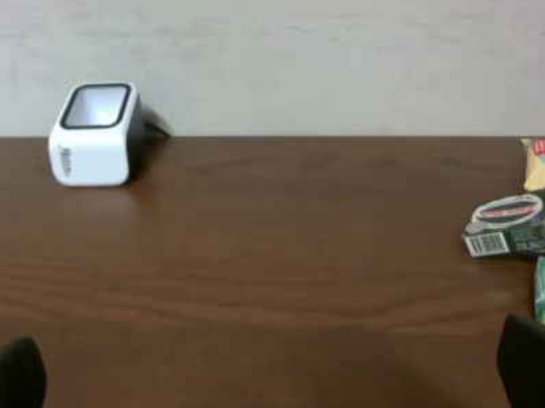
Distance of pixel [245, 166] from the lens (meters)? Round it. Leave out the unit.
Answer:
0.53
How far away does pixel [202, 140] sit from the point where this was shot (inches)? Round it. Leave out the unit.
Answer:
24
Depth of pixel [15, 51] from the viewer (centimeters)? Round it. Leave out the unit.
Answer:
57
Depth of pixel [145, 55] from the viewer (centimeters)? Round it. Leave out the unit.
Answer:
56
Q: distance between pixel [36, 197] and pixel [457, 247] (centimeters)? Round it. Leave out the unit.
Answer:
43
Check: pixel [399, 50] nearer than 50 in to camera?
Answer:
Yes
